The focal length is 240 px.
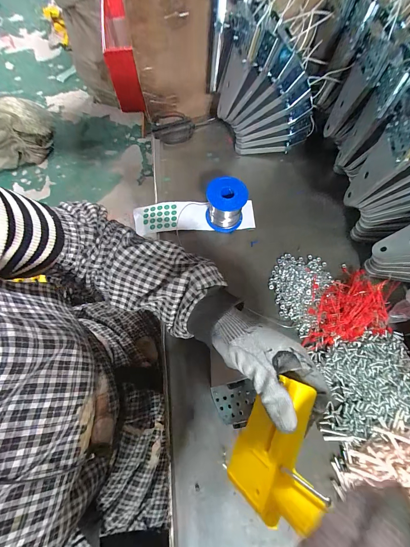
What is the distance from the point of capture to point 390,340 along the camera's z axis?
0.36 meters

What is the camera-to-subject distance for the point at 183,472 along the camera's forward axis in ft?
0.96

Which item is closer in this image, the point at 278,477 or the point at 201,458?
the point at 278,477

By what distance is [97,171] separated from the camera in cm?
164.1

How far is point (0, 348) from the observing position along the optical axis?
159 millimetres

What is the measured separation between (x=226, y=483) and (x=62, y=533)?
0.583 feet

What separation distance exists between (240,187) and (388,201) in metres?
0.21

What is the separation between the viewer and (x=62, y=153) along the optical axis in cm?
168.9

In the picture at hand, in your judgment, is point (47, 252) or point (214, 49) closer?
point (47, 252)

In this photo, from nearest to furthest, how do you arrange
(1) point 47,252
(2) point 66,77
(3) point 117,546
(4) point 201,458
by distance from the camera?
(1) point 47,252 → (4) point 201,458 → (3) point 117,546 → (2) point 66,77

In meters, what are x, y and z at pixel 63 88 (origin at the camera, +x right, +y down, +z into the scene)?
(-1.120, -1.460, 2.002)

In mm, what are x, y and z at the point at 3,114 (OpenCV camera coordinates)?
(-1273, -1001, 1591)

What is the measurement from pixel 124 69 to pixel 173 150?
166mm

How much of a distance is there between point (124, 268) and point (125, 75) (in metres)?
0.44

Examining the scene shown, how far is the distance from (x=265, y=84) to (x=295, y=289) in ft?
1.02

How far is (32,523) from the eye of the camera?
16.9 cm

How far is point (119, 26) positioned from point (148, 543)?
1070 millimetres

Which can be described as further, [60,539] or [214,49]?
[214,49]

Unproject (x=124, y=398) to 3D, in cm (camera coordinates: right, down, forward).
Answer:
(-12.5, 19.4, 37.2)

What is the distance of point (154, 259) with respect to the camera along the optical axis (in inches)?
12.09

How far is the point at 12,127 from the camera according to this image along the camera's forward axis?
159.5 cm

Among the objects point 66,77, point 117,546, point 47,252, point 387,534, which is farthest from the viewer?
point 66,77

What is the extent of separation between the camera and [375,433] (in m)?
0.30
